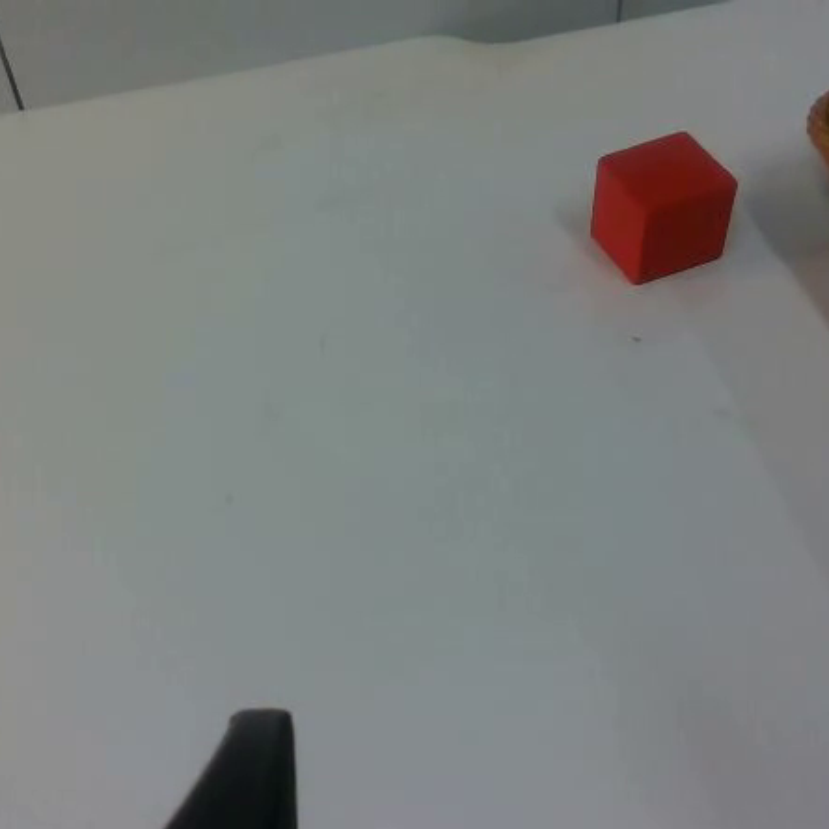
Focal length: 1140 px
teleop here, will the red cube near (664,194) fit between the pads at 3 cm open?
No
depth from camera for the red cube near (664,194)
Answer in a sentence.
Relative to the camera, the red cube near (664,194) sits at a depth of 21.5 in.
